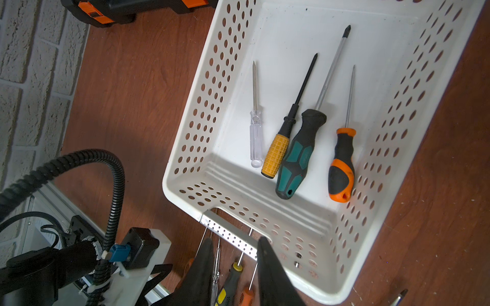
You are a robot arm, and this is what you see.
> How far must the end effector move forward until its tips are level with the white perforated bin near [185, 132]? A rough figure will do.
approx. 0.14 m
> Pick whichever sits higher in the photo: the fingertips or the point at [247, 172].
the point at [247, 172]
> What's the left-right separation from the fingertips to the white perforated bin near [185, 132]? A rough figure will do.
left 0.06 m
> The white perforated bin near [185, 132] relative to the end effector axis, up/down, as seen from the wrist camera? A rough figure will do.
up 0.01 m
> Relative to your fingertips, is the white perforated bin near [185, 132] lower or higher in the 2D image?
higher
